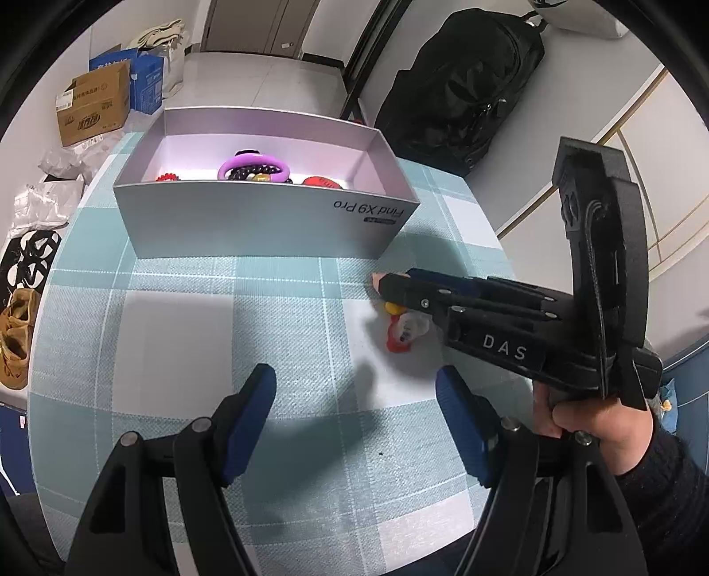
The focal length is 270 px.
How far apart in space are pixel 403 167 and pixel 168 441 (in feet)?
1.11

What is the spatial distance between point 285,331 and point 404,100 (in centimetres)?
53.4

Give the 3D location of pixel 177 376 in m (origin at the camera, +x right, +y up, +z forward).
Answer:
(-0.096, -0.041, 0.122)

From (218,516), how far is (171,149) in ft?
0.76

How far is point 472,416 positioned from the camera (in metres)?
0.08

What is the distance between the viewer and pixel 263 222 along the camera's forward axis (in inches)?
5.82

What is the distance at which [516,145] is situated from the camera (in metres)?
0.38

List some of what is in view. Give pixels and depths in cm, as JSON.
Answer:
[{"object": "teal-and-white checked tablecloth", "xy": [177, 310], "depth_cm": 13.8}, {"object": "black bag", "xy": [461, 84], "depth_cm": 31.9}, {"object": "red tag", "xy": [401, 330], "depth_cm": 17.3}]

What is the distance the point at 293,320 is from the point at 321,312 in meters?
0.02

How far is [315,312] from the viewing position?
173 mm

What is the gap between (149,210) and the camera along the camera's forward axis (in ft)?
0.36

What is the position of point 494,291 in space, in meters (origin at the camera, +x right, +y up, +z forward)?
(0.098, 0.007, 0.174)

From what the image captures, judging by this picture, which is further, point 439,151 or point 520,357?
point 439,151

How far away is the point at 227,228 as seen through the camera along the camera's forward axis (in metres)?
0.14

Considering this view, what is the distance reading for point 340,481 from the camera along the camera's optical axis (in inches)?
5.02

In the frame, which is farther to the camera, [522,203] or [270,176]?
[522,203]

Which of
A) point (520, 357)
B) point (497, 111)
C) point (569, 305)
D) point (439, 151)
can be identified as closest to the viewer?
point (520, 357)

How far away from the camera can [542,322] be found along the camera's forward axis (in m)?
0.10
